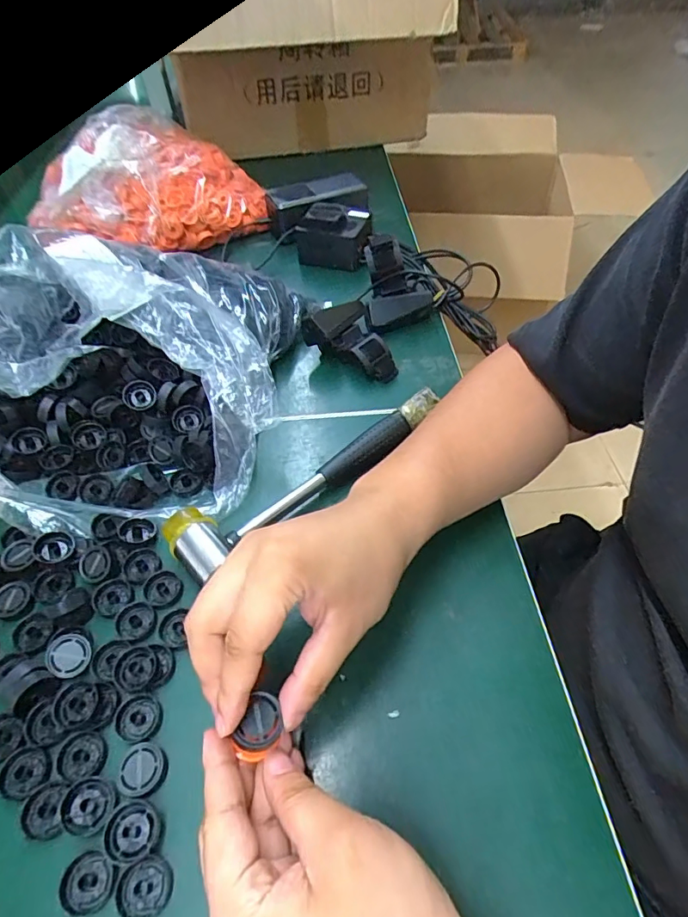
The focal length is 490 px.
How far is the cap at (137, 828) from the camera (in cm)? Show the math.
Endpoints: (132, 801), (132, 863)
Real size ≈ 3.2 cm
Apparent size = 863 − 801 = 62 px
Distance from the camera = focal length × real size / apparent size = 490 × 3.2 / 62 = 25.3 cm
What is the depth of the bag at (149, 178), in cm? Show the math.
Endpoints: (45, 170), (268, 212)
Real size ≈ 30.6 cm
Apparent size = √((268 − 45)² + (212 − 170)²) = 227 px
Distance from the camera = focal length × real size / apparent size = 490 × 30.6 / 227 = 66.1 cm
